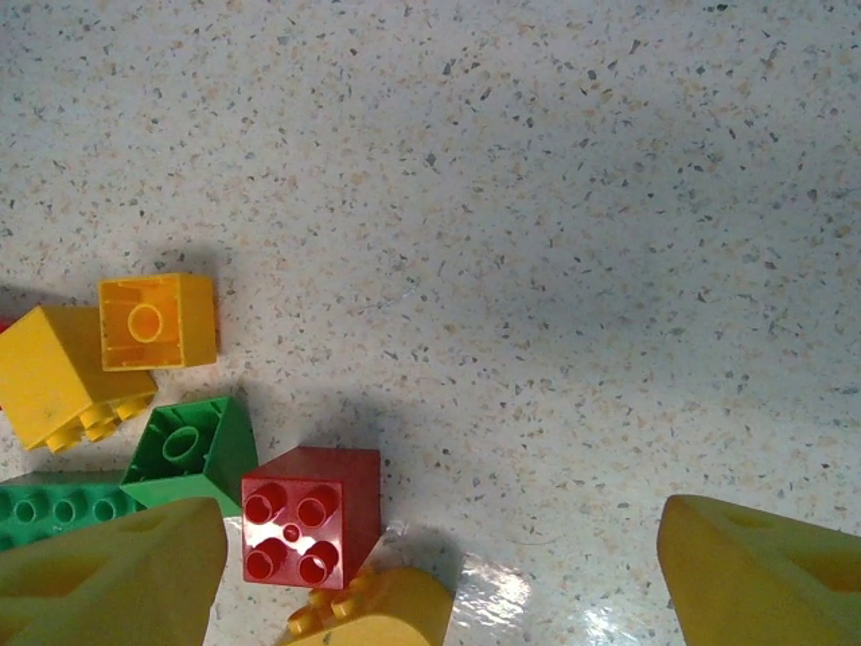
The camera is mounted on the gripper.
Should I tell a person facing the camera to turn to their right from the yellow block seen at 58,396 to find the green block seen at 195,450? no
If I pad the canvas so the yellow block seen at 58,396 ends up centred, which side needs the extra padding, left or right? left
Where should a robot be, right or left of the green block seen at 195,450, to push it away from the side edge of the picture it's nearest? left
